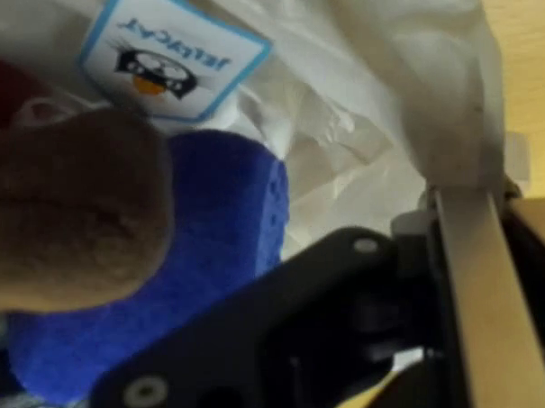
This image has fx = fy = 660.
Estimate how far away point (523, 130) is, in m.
0.278
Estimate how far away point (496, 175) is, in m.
0.134
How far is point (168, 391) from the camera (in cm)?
8.3
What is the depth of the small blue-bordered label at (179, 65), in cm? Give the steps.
Physical span ≈ 3.3 cm
Edges: (95, 20), (233, 94)
Apparent span = sqrt((233 - 95)^2 + (94 - 20)^2) = 157 px
Distance = focal length * physical span / apparent span = 660 * 3.3 / 157 = 13.9 cm
